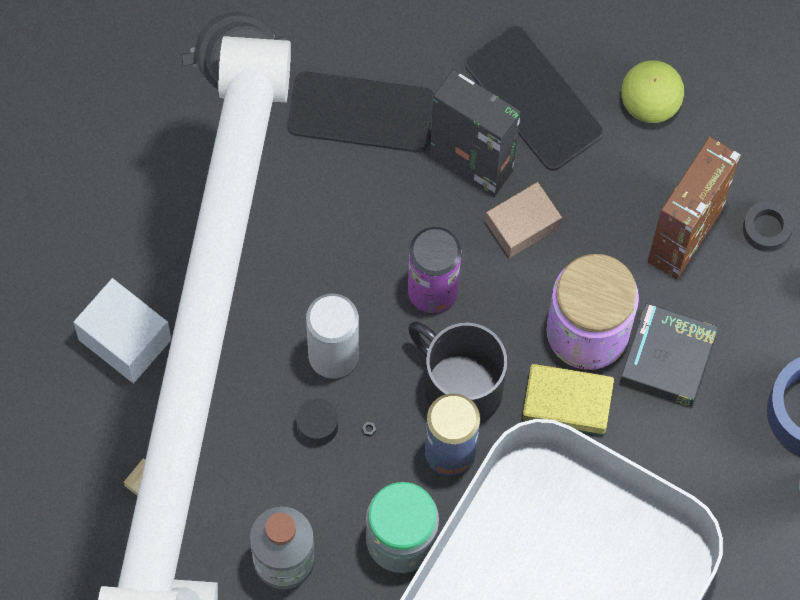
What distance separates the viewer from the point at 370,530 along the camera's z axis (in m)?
3.12

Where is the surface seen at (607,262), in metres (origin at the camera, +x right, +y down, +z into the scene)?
(0.211, -0.038, 3.161)

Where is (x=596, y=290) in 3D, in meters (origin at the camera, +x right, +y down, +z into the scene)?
(0.200, -0.010, 3.152)

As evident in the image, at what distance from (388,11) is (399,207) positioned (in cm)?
22.8

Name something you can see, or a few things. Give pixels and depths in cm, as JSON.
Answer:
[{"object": "can", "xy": [434, 269], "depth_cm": 316.1}]

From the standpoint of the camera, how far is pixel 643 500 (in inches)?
126.90

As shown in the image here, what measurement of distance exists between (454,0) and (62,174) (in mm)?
469

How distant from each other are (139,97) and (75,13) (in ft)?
0.40

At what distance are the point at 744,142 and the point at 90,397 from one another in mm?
754

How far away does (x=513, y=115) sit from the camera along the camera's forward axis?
3168 millimetres

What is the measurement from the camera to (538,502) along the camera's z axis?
126.83 inches

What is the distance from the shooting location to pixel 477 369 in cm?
326.4

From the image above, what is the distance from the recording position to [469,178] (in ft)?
10.90

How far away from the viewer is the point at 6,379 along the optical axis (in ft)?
10.70

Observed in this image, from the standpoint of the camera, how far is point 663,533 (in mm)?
3213
